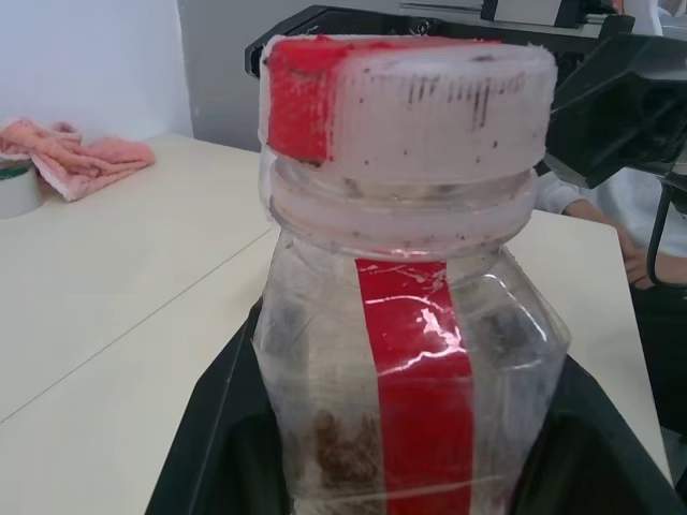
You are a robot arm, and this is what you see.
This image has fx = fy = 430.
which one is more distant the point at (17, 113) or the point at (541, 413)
The point at (17, 113)
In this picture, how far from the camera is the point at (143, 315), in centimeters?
34.1cm
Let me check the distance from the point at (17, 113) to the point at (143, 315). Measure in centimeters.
41.5cm
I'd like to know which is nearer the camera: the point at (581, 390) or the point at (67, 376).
The point at (581, 390)
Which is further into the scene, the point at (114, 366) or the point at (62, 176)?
The point at (62, 176)
